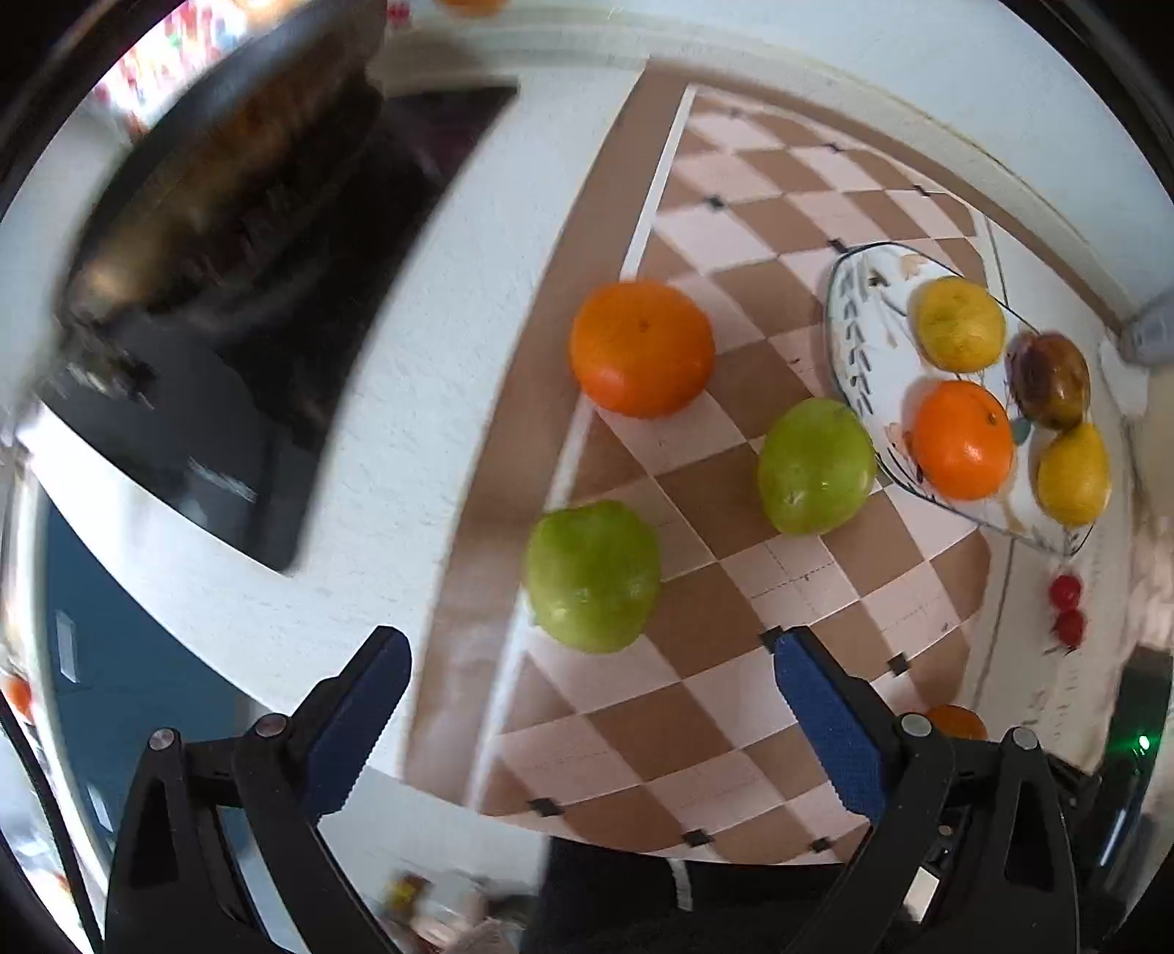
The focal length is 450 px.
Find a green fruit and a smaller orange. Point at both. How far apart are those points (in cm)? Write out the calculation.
Green fruit: pixel (593, 561), depth ~ 15.6 cm
Smaller orange: pixel (947, 717), depth ~ 17.4 cm
Gap across the image ~ 23.0 cm
Depth gap = 17.4 - 15.6 = 1.8 cm
Total distance = sqrt(gap across the image**2 + depth gap**2) = sqrt(23.0**2 + 1.8**2) = 23.1 cm
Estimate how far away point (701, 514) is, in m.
0.21
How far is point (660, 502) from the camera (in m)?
0.21
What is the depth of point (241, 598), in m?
0.21
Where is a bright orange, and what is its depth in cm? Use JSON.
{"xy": [642, 343], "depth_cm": 16.7}
